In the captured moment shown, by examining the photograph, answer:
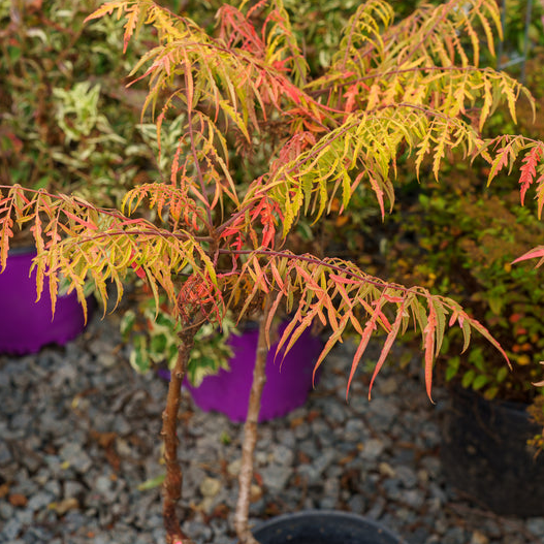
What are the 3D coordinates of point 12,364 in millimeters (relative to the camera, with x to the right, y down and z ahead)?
(-1261, 453, 3179)

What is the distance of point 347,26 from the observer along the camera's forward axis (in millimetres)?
1569

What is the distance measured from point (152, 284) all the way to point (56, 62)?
240cm

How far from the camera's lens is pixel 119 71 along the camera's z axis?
2915 millimetres

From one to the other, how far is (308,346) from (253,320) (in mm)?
370

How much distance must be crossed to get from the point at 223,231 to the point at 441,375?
4.32ft

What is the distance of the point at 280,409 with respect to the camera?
2.87 meters

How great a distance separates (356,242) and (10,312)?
168cm

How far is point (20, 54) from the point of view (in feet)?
9.92

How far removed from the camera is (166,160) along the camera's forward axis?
230cm

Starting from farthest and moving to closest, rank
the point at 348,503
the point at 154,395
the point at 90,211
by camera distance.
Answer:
1. the point at 154,395
2. the point at 348,503
3. the point at 90,211

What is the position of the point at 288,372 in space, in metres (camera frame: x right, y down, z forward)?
(0.07, 0.43, 2.79)

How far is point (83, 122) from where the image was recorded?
113 inches

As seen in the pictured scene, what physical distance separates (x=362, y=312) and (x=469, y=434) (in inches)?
30.1

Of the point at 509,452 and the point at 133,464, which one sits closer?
the point at 509,452

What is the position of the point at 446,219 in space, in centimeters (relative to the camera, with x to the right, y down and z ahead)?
(63, -19, 234)

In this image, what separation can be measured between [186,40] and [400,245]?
4.79 ft

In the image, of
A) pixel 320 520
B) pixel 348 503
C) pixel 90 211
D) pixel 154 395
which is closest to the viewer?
pixel 90 211

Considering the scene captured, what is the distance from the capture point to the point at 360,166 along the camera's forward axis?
1.42 m

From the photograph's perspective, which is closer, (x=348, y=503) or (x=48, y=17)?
(x=348, y=503)

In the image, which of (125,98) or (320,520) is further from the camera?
(125,98)

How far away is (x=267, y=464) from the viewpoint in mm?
2686

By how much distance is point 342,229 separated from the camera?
2894 millimetres
